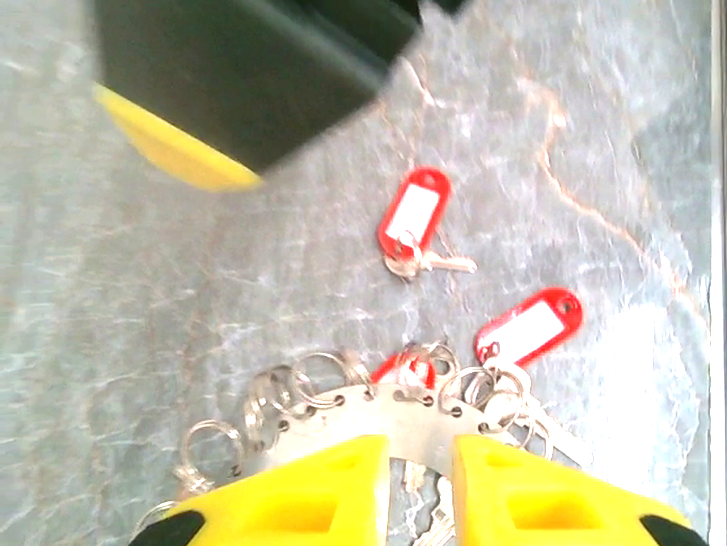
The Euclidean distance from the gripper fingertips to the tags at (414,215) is six inches.
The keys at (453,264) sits five inches from the gripper's fingertips.
